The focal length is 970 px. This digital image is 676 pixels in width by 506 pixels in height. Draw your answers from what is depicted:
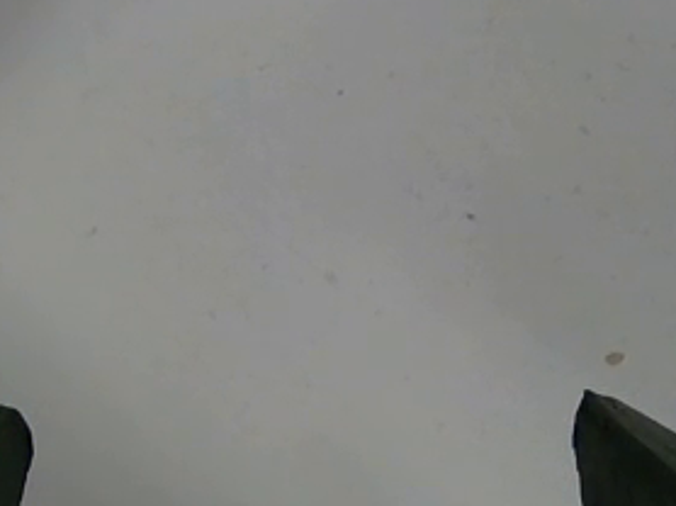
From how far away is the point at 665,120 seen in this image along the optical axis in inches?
12.68

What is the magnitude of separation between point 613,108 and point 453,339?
96 millimetres

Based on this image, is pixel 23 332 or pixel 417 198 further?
pixel 23 332

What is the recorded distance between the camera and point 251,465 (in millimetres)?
351

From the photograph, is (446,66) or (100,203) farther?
(100,203)

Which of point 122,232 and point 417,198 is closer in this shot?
point 417,198

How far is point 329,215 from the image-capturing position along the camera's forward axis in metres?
0.363

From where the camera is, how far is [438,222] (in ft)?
1.131

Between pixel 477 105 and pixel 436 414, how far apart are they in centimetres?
11.2

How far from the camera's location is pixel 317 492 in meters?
0.338

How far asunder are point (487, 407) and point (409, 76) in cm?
12.7

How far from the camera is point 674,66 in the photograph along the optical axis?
0.325m

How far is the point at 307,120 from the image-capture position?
1.238 feet

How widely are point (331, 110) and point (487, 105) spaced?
61mm

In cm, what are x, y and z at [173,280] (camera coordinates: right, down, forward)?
(-6.6, 1.1, 38.4)

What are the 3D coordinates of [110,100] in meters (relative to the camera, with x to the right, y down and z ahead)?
(-0.099, -0.066, 0.419)

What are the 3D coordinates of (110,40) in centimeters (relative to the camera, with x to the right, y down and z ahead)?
(-10.0, -9.3, 42.7)

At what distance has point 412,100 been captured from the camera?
361 mm

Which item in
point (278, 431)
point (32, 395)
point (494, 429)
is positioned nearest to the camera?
point (494, 429)

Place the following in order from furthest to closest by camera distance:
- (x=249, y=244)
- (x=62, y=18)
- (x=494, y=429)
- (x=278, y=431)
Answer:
(x=62, y=18) → (x=249, y=244) → (x=278, y=431) → (x=494, y=429)

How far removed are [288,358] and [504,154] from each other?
10.8cm

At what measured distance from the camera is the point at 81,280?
1.321 ft

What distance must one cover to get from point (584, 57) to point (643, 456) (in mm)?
244
